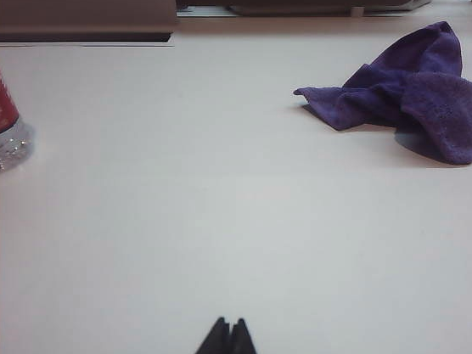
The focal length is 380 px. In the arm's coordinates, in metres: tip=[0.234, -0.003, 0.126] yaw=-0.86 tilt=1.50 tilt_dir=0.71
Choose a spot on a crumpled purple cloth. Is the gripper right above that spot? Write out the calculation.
Crumpled purple cloth: pixel (407, 93)
Spot straight below the gripper: below the picture
Error right in the picture ≈ 0.132 m
Error up in the picture ≈ 0.286 m
Picture right, in the arm's axes = (cos(yaw), sin(yaw)) = (cos(-0.86), sin(-0.86)) = (0.652, -0.758)
Picture up, in the arm's axes = (-sin(yaw), cos(yaw)) = (0.758, 0.652)
Move = error right × picture right + error up × picture up = 0.132 × (0.652, -0.758) + 0.286 × (0.758, 0.652) = (0.303, 0.086) m
Target = tip + move = (0.234, -0.003) + (0.303, 0.086) = (0.537, 0.083) m
Length of the move = √(0.303² + 0.086²) = 0.315 m
Lined up (within 0.02 m)? 0.315 ≥ 0.02, so no
